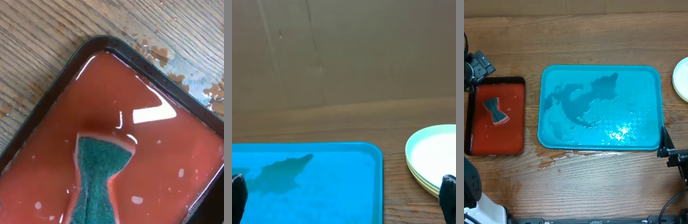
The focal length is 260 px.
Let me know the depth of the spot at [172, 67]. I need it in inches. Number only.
9.9
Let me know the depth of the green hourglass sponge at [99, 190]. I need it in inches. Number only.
9.0
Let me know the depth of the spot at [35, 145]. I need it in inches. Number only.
9.7
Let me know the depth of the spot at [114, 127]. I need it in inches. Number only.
9.8
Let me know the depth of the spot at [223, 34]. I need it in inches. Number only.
9.8
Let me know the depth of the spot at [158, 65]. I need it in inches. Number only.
9.8
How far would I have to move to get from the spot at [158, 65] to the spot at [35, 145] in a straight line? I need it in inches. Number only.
5.4
